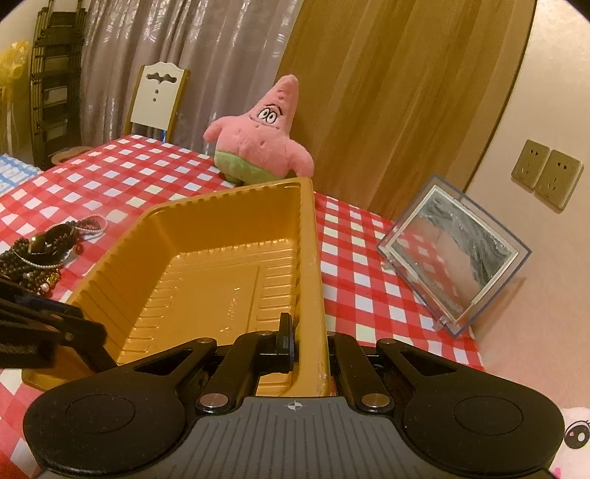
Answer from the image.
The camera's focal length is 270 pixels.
Between the spot at <326, 359> and the white chair at pixel <159, 99>, what's the distance? Measure in inches.
Answer:
I'd say 65.9 inches.
farther from camera: the spot at <221, 81> or the spot at <508, 156>?
Answer:
The spot at <221, 81> is the more distant one.
How far is the spot at <424, 281> from where the picture was taken? Measure in inches.
Answer:
That's 16.0 inches.
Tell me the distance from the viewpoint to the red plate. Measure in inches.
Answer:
I don't see the red plate anywhere in the frame.
